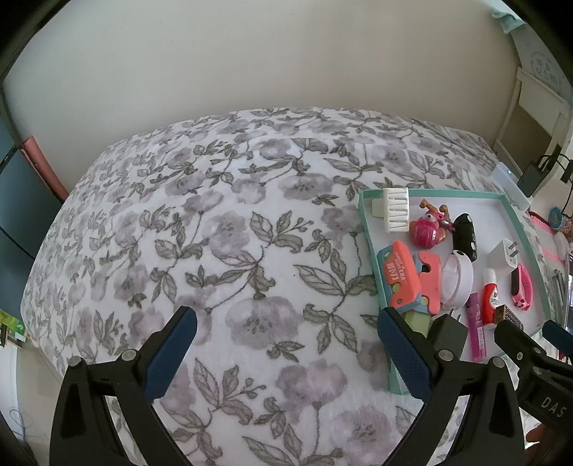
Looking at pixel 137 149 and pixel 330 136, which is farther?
pixel 137 149

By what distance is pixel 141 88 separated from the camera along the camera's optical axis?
0.436 m

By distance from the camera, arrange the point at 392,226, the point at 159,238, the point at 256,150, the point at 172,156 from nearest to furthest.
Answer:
the point at 392,226 → the point at 159,238 → the point at 256,150 → the point at 172,156

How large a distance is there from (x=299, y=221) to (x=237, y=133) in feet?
0.912

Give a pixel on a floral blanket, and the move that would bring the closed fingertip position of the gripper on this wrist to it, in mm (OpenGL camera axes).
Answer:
[222, 229], offset (-83, 56, -152)

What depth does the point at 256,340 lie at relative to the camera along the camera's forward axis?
0.205 metres

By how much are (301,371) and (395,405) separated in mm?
102

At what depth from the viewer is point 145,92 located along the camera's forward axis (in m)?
0.450

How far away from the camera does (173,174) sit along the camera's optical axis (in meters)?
0.369

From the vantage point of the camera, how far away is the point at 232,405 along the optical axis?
6.66 inches

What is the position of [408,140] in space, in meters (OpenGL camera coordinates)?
(0.245, 0.211, -0.351)

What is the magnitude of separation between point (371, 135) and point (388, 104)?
0.179 meters

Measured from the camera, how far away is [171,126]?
0.513 m

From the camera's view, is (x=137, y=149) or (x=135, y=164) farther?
(x=137, y=149)

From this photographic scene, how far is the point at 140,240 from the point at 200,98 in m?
0.442

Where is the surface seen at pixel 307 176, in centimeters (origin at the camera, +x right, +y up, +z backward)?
(3.2, 10.3, -31.5)

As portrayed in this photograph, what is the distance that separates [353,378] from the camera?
174 millimetres

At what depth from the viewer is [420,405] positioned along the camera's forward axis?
0.144 metres

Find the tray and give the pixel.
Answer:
(369,229)
